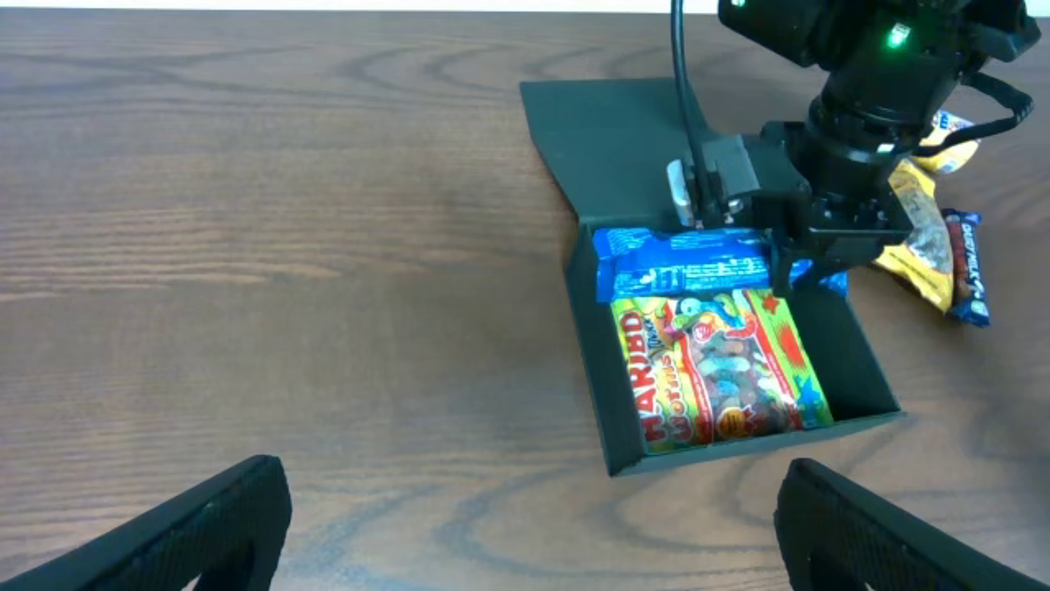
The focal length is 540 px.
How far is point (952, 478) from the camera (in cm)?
43.0
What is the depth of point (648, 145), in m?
0.551
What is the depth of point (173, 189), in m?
0.470
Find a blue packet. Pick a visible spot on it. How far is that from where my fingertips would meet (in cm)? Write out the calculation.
Where the fingertips would meet: at (523, 485), depth ≈ 9.5 cm
Blue packet: at (653, 263), depth ≈ 38.5 cm
Ahead = object depth - fingertip depth = 38.5 - 9.5 = 29.0 cm
Right of the fingertips ≈ 9.1 cm
Down from the fingertips ≈ -5.7 cm
Distance = √(ahead² + right² + down²) = √(29.0² + 9.1² + (-5.7)²) = 30.9 cm
